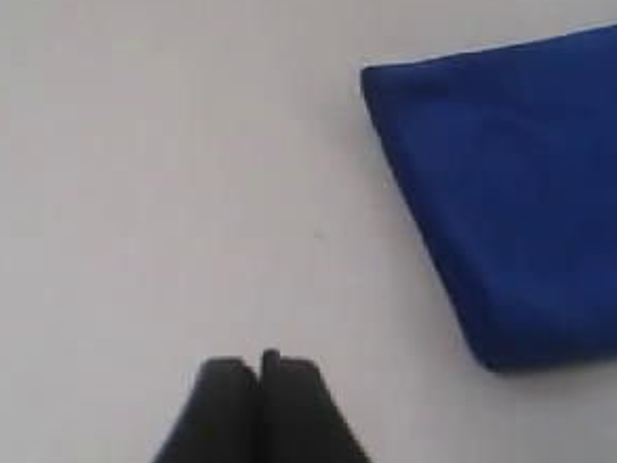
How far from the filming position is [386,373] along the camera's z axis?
42.9 cm

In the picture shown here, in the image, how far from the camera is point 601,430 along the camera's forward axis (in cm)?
41.5

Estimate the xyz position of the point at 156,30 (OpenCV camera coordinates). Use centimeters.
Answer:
(-8.3, -11.1, 56.1)

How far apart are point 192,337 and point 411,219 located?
116mm

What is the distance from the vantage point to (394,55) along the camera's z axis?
547 millimetres

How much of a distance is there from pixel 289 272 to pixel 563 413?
12.6cm

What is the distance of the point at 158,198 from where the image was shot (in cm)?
48.6

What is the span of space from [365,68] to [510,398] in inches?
6.95

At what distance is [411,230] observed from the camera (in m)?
0.475

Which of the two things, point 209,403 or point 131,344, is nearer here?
point 209,403

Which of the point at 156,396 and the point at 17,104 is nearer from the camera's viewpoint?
the point at 156,396

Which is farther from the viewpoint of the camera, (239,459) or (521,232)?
(521,232)

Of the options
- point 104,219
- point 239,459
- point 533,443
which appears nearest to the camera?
point 239,459

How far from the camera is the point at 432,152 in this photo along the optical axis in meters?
0.485

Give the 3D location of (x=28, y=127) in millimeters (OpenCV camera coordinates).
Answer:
(-142, -53, 515)

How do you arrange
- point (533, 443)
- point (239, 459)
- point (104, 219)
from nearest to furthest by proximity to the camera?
1. point (239, 459)
2. point (533, 443)
3. point (104, 219)

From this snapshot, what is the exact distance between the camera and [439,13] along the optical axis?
22.41 inches

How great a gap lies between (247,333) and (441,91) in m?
0.159

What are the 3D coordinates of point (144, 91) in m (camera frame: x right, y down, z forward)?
(-0.085, -0.073, 0.531)

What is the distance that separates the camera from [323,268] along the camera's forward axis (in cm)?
46.2

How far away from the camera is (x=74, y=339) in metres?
0.437

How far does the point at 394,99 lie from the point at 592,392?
0.536 feet

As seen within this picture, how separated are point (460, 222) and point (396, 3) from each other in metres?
0.170
